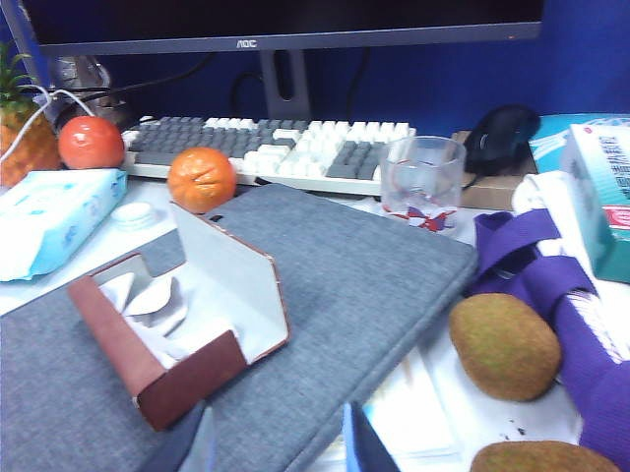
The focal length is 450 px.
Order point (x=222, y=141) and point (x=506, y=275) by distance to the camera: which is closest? point (x=506, y=275)
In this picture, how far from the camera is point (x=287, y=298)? 32.7 centimetres
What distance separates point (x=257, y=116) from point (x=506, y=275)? 49.9 centimetres
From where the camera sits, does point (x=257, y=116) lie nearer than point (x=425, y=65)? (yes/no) no
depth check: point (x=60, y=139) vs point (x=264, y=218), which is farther point (x=60, y=139)
